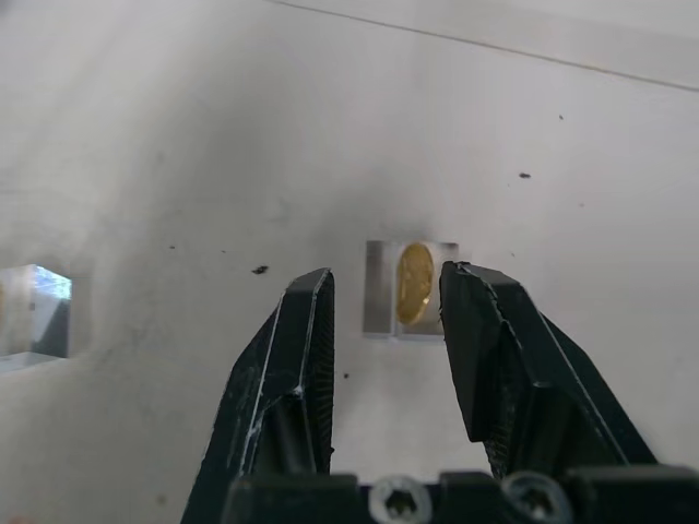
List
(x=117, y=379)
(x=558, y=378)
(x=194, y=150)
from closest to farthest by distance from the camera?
(x=558, y=378) → (x=117, y=379) → (x=194, y=150)

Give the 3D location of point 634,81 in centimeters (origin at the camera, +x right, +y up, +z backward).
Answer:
(12.4, 7.7, -18.2)

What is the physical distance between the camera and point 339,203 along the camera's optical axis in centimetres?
16.2

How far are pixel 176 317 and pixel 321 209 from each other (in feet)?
0.210

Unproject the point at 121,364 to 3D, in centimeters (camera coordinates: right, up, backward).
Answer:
(-7.3, -3.4, -14.1)

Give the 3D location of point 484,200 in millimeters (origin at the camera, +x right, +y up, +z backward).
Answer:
(53, 23, -161)

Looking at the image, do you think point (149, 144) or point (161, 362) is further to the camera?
point (149, 144)

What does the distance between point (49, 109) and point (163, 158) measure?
0.058 m

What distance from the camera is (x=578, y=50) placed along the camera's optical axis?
0.188 meters

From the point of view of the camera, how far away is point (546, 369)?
0.062m

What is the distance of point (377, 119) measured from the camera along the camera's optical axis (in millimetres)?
175

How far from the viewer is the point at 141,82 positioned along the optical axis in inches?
7.25

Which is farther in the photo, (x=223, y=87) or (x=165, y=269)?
(x=223, y=87)

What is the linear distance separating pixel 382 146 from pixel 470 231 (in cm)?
4.8

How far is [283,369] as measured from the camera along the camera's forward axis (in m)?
0.066

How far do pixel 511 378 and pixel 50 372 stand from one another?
145mm

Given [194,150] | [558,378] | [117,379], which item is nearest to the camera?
[558,378]

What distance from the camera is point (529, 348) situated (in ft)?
0.212

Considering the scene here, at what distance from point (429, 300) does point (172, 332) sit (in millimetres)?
86

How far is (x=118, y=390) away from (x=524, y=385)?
5.00 inches

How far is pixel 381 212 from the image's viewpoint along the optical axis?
6.32 inches

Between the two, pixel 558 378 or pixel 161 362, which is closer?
pixel 558 378

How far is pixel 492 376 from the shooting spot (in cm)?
7.2
